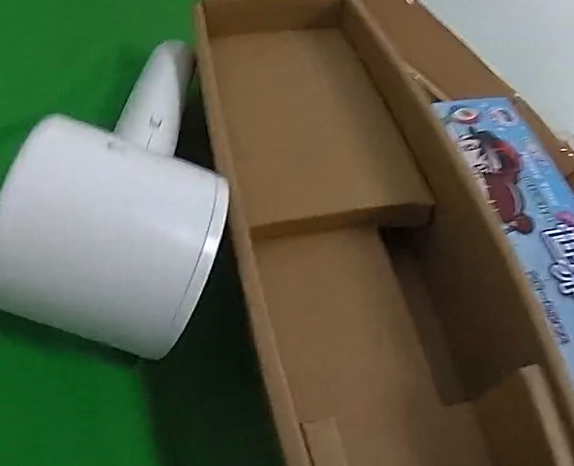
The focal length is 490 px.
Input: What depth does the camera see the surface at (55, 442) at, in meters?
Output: 0.140 meters.
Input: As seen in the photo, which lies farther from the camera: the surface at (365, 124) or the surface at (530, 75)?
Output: The surface at (530, 75).
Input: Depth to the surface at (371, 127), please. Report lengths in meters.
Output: 0.225 meters.
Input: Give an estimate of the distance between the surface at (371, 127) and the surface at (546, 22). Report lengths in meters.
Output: 0.649 meters.
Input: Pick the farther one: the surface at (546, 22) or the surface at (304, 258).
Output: The surface at (546, 22).
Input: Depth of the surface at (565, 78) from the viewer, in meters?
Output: 0.712 meters.
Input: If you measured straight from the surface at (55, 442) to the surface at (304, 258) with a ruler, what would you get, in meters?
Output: 0.112 meters.
